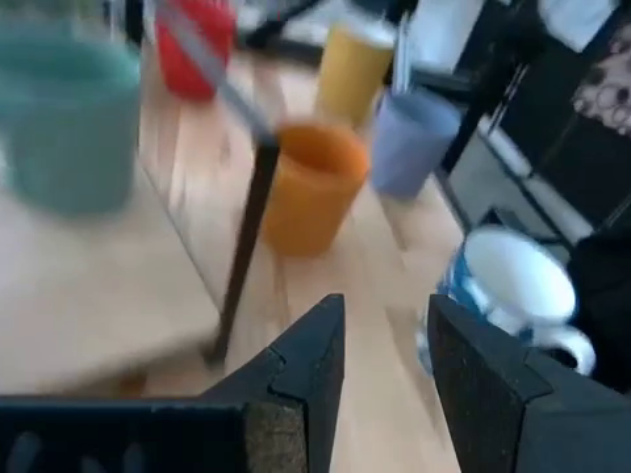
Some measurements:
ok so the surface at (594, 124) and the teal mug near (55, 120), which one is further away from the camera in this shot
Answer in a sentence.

Between the surface at (594, 124) and the teal mug near (55, 120), the object deeper in the scene is the surface at (594, 124).

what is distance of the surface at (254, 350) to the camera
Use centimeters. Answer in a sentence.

The surface at (254, 350) has a depth from the camera of 31.3 cm.

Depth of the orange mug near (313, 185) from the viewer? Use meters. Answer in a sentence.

The estimated depth of the orange mug near (313, 185) from the camera is 0.322 m.

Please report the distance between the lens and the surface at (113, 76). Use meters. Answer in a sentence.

From the lens, the surface at (113, 76) is about 0.294 m away.

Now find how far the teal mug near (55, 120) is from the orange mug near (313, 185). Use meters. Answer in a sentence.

The straight-line distance between the orange mug near (313, 185) and the teal mug near (55, 120) is 0.162 m.

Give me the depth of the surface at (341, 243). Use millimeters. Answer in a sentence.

In camera coordinates, the surface at (341, 243) has a depth of 417 mm.

